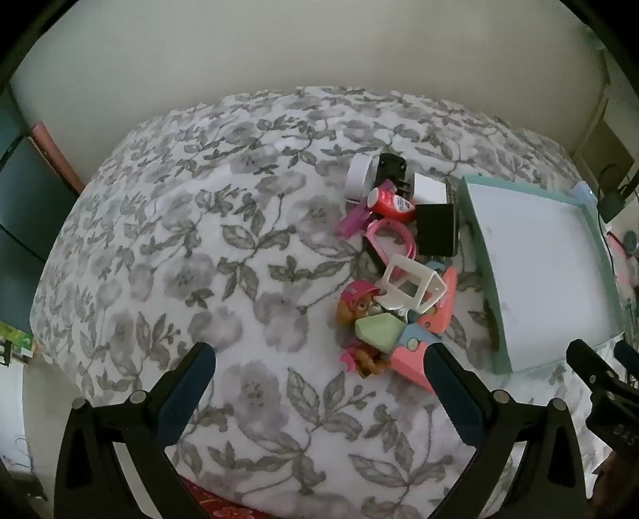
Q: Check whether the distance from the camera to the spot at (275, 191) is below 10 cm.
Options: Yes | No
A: No
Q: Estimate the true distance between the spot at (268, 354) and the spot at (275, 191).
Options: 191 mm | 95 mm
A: 191 mm
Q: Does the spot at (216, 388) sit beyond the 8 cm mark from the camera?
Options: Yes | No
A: Yes
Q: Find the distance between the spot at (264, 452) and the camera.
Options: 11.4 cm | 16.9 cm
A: 16.9 cm
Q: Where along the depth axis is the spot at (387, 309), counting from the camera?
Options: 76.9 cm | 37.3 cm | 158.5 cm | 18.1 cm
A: 18.1 cm
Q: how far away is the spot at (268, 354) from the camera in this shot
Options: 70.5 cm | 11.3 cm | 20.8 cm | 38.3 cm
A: 20.8 cm
